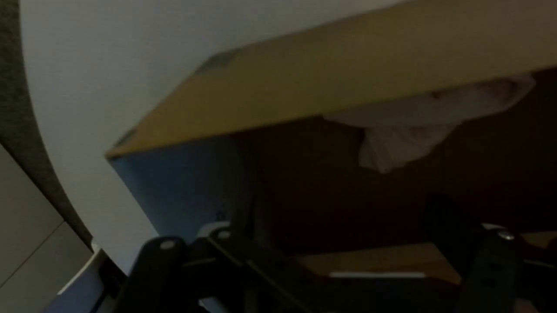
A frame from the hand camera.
* **greater camera distance (the spot at pixel (68, 150), the spot at pixel (122, 78)):** the spot at pixel (68, 150)
* **greater camera distance (the spot at pixel (227, 245), the spot at pixel (460, 295)):** the spot at pixel (227, 245)
* **greater camera distance (the spot at pixel (455, 154), the spot at pixel (397, 32)):** the spot at pixel (455, 154)
* **distance from camera to the spot at pixel (384, 47):** 26.0 centimeters
* **straight-line distance the spot at pixel (122, 78) to the spot at pixel (460, 295):** 53.6 centimeters
